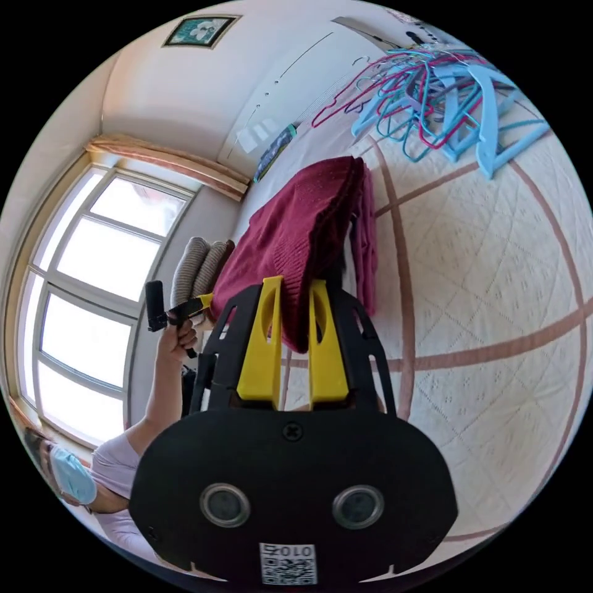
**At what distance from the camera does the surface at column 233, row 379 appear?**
Roughly 6 cm

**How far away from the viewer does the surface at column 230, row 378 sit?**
Roughly 6 cm

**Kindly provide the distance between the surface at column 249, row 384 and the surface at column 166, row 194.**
Roughly 244 cm

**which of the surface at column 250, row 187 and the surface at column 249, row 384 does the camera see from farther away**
The surface at column 250, row 187

